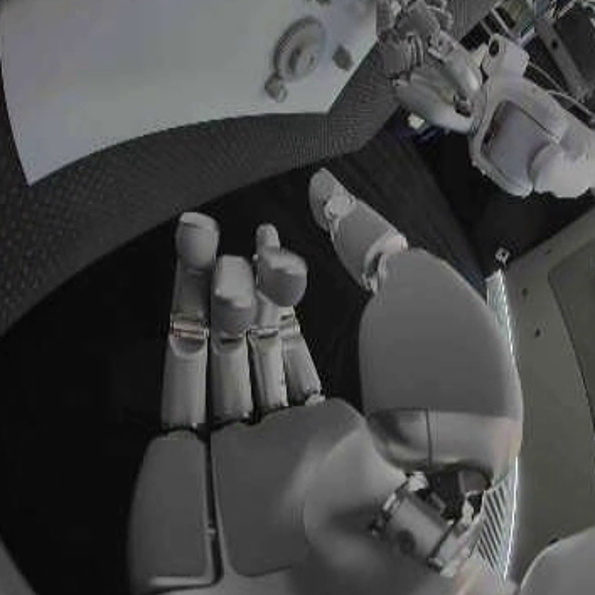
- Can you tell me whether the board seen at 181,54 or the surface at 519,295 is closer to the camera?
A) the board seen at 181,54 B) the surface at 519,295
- A
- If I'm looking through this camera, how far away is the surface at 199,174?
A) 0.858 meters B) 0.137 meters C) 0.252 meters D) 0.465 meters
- C
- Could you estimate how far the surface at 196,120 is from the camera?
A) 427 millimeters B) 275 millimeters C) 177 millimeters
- C
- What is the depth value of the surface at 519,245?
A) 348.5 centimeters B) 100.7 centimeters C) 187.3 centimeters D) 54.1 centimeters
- C
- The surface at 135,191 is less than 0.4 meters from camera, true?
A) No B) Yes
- B
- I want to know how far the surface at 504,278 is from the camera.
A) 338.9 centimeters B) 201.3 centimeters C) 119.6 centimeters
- B
